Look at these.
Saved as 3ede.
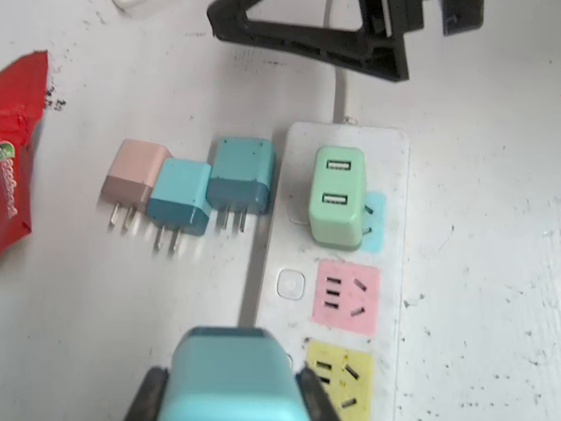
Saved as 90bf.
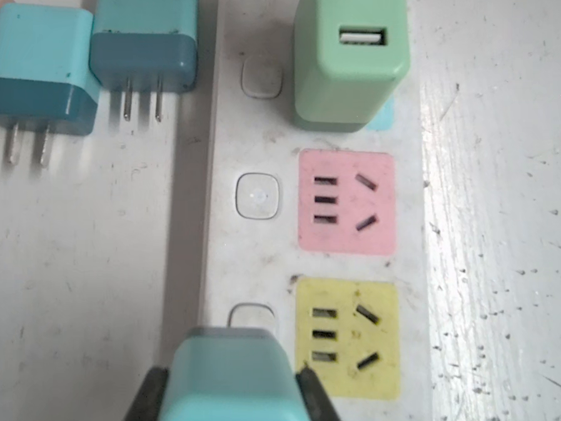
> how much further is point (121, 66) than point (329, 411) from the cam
Point (121, 66) is 6.9 cm farther back.
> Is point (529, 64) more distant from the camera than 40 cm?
No.
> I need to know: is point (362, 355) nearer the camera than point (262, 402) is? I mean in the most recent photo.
No.
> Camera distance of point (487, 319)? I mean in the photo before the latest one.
It's 26.5 cm away.
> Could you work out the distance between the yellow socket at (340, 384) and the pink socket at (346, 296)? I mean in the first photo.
Around 4.1 cm, point to point.
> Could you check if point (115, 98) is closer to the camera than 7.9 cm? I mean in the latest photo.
No.
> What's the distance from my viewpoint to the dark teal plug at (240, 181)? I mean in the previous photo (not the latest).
Estimated at 28.5 cm.
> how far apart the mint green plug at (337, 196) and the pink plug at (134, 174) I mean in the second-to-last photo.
Close to 16.0 cm.
